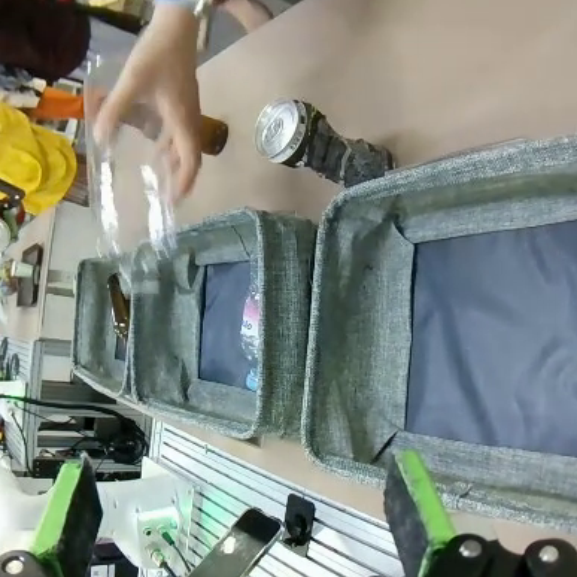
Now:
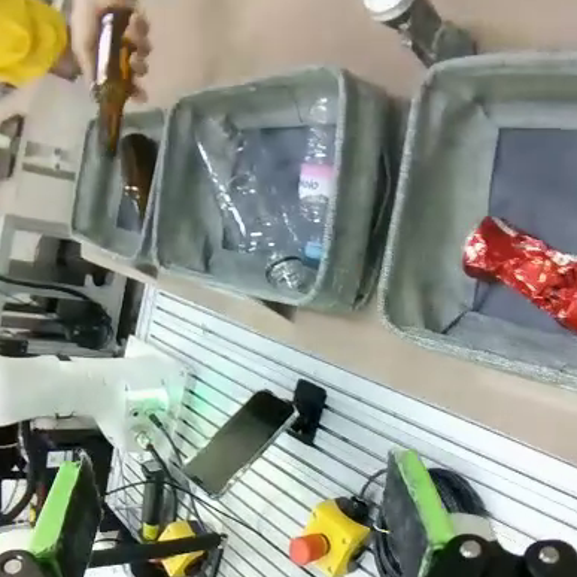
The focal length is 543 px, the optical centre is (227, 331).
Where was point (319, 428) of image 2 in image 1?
[311, 540]
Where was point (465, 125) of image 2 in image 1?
[382, 246]
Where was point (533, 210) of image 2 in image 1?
[453, 321]
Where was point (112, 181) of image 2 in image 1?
[106, 316]
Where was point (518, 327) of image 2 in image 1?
[446, 443]
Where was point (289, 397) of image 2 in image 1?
[279, 512]
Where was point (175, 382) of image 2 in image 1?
[184, 501]
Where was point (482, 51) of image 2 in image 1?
[398, 162]
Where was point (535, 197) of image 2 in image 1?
[454, 309]
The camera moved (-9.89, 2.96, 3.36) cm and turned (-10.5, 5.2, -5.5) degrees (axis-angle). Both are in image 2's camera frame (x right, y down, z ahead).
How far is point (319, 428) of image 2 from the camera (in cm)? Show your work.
Same point in image 1: (311, 540)
Lens distortion: too large to triangulate
Estimated depth ≈ 73.8 cm
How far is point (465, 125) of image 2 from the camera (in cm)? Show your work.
Same point in image 1: (382, 246)
Lens distortion: too large to triangulate
Estimated depth ≈ 40.6 cm
